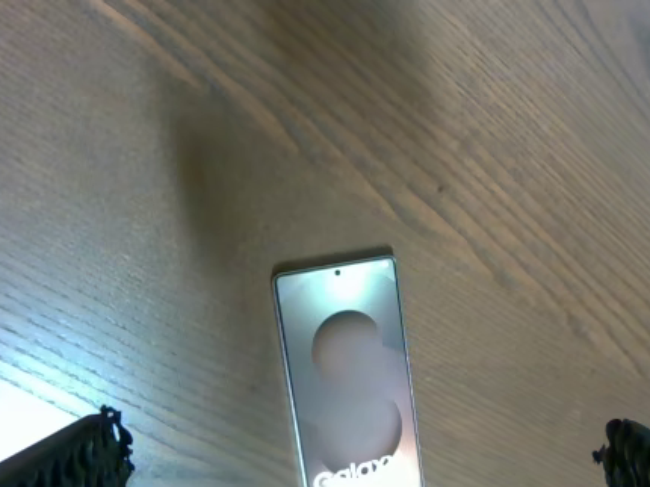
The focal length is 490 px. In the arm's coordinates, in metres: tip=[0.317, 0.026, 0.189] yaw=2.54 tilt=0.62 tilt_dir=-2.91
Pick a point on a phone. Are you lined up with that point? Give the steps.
Phone: pixel (337, 300)
Going straight down, the gripper lands at: (218, 327)
Error right in the picture ≈ 0.067 m
Error up in the picture ≈ 0.015 m
Picture right, in the arm's axes = (cos(yaw), sin(yaw)) = (cos(2.54), sin(2.54)) = (-0.824, 0.566)
Picture up, in the arm's axes = (-sin(yaw), cos(yaw)) = (-0.566, -0.824)
Move = error right * picture right + error up * picture up = 0.067 * (-0.824, 0.566) + 0.015 * (-0.566, -0.824) = (-0.064, 0.026) m
Target = tip + move = (0.317, 0.026) + (-0.064, 0.026) = (0.253, 0.052) m
Length of the move = sqrt((-0.064)^2 + 0.026^2) = 0.069 m
Lined up (within 0.02 m)? 0.069 >= 0.02, so no
